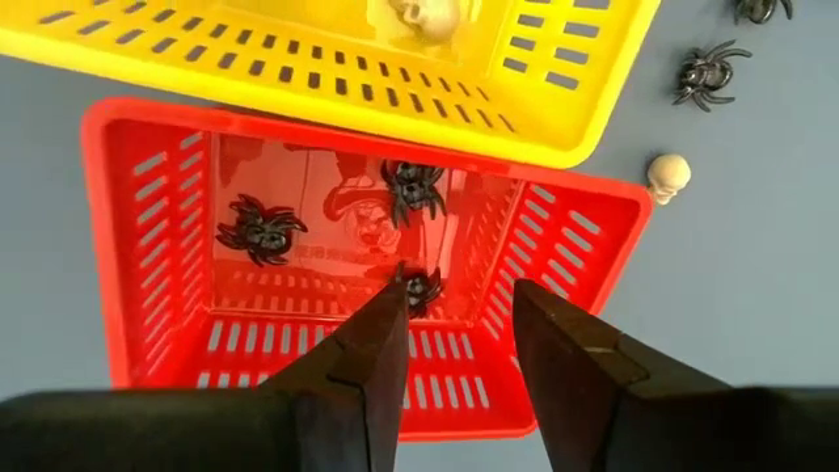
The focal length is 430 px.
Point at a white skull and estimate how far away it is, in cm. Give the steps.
Position in the image: (669, 175)
Opposite edges: (653, 161), (680, 190)
Apparent span = √((680 - 653)² + (190 - 161)²) = 40 px
True span ≈ 1.7 cm
Depth = focal length × true span / apparent span = 430 × 1.7 / 40 = 18.3 cm
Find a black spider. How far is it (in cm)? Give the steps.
Position in the image: (257, 235)
Opposite edges: (247, 253), (275, 207)
Apparent span = √((275 - 247)² + (253 - 207)²) = 54 px
True span ≈ 2.2 cm
Depth = focal length × true span / apparent span = 430 × 2.2 / 54 = 17.5 cm
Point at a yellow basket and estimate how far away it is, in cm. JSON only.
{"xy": [502, 93], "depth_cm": 14.7}
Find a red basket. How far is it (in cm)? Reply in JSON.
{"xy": [214, 319], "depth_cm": 17.9}
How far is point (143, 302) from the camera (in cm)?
12.4
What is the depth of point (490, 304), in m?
0.20
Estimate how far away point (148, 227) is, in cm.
11.9
